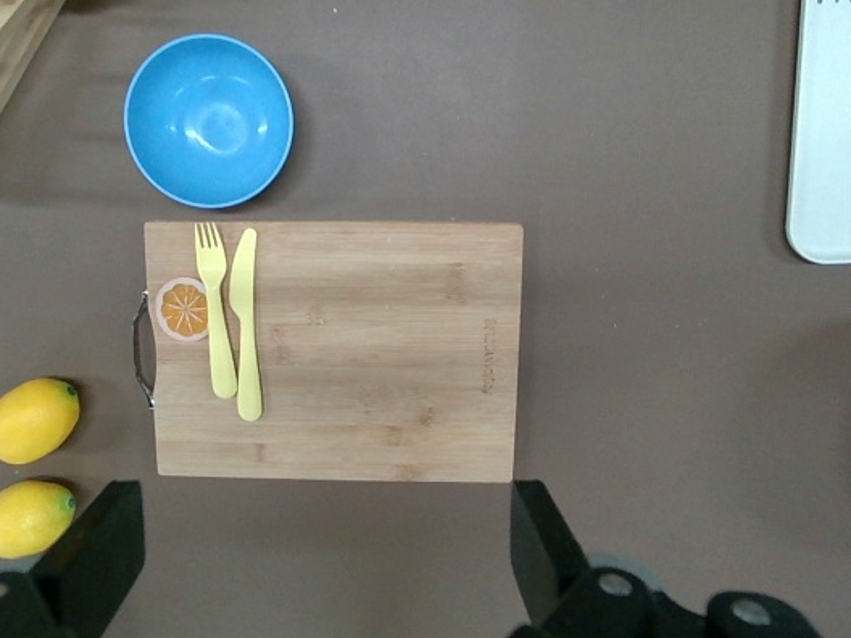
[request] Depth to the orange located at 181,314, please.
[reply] The orange located at 181,314 has a depth from the camera of 55 cm.
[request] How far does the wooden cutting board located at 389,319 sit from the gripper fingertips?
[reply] Measured from the fingertips, the wooden cutting board located at 389,319 is 38 cm away.
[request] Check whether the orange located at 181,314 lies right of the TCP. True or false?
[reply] False.
